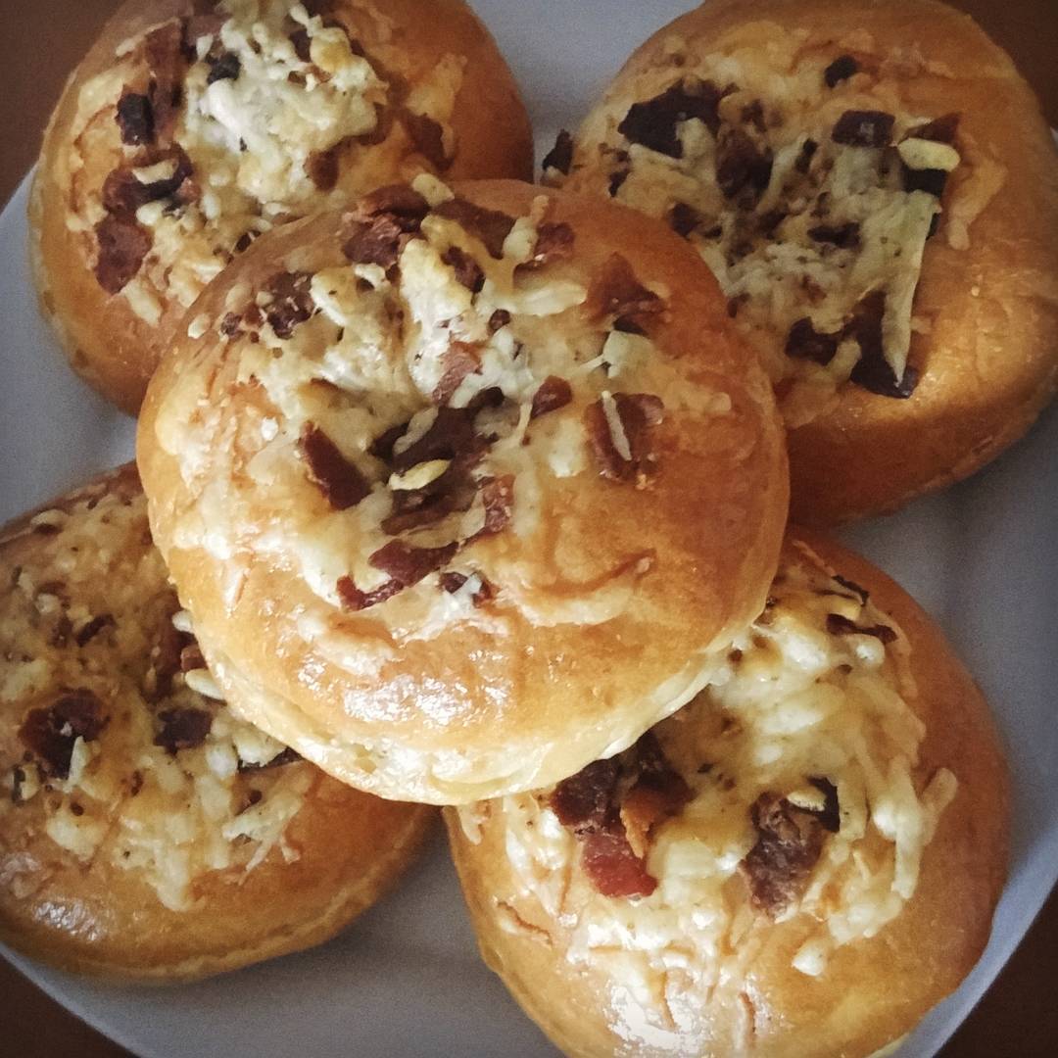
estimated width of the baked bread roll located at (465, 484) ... 9.5 cm
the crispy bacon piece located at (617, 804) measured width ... 2.1 cm
